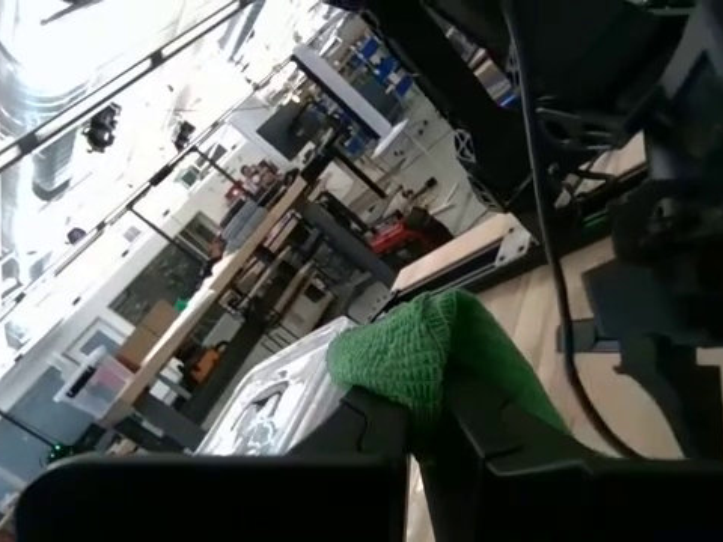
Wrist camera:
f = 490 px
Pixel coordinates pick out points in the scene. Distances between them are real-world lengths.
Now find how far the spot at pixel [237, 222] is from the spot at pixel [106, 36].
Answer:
2.22 m
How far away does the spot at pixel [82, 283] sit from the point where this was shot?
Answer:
4.19 m
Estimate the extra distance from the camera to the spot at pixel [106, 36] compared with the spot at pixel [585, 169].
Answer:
2.78 m
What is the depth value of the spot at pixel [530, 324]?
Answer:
0.51 m
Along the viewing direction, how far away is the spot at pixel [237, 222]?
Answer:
2.11 m
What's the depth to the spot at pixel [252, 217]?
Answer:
2.13 m
